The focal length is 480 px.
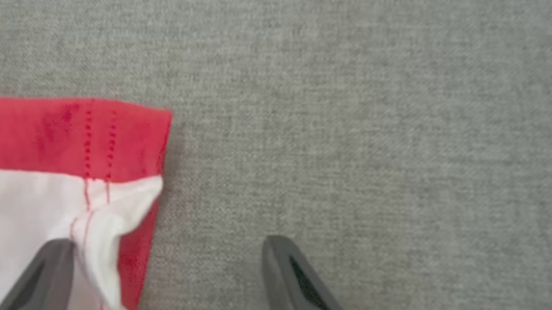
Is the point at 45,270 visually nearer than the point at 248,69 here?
Yes

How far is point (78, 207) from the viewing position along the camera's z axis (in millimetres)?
109

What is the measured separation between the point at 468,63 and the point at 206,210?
7.4cm

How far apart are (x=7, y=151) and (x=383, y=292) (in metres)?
0.096

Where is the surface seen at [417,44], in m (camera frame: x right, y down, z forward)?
(0.035, -0.027, 0.134)

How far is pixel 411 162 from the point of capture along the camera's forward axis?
0.119 metres

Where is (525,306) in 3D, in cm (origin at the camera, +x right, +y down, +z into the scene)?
(5.1, 3.2, 10.4)

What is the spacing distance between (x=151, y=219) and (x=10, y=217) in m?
0.035

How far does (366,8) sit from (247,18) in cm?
3.2

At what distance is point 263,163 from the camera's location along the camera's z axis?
120mm

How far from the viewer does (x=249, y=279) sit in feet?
0.354

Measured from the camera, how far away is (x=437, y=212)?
0.113 metres

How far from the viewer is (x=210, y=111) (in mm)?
128

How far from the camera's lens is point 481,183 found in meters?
0.116

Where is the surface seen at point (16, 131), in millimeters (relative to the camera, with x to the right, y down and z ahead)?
(-64, -7, 111)

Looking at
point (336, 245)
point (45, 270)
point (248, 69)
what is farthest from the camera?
point (248, 69)

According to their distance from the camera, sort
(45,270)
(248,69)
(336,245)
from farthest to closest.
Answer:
(248,69), (336,245), (45,270)

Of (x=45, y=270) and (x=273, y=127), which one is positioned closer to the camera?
(x=45, y=270)

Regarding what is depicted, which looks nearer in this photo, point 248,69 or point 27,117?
point 27,117

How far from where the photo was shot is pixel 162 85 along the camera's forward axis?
0.435 ft

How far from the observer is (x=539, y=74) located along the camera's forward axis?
129 mm

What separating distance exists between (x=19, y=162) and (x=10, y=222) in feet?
0.051

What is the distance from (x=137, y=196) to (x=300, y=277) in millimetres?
45
